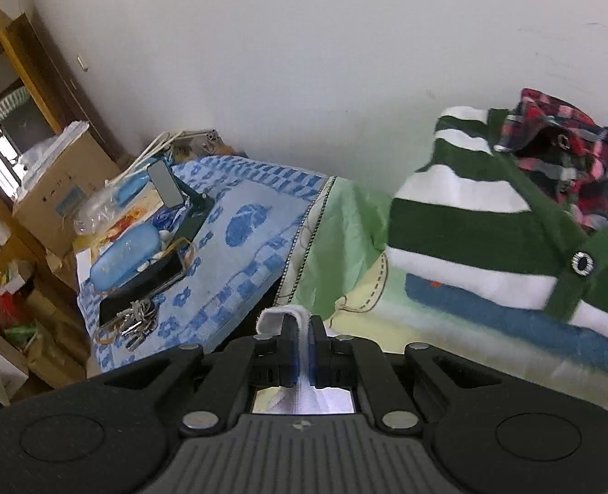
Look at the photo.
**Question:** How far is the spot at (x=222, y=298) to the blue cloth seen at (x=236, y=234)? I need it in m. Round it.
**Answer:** ~0.11 metres

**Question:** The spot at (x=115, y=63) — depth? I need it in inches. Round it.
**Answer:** ~33 inches

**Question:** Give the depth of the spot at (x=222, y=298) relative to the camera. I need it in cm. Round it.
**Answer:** ~40 centimetres

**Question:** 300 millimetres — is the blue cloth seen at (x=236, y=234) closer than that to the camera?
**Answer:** no

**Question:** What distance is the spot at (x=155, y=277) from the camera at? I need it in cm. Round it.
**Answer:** ~49 centimetres

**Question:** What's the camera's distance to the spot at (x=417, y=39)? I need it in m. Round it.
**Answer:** ~0.31 metres

